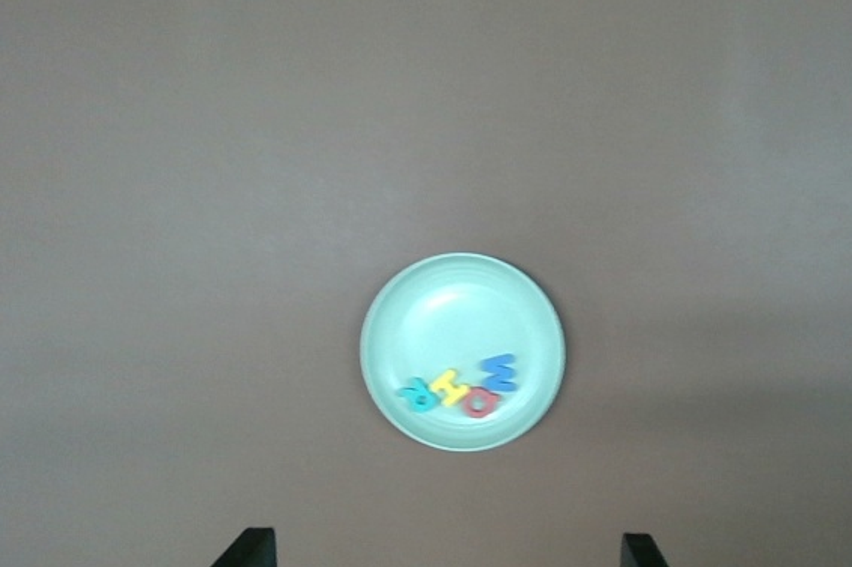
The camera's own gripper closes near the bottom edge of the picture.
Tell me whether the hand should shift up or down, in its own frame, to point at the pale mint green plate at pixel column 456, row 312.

up

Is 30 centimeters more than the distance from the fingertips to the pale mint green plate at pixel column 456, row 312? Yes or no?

no

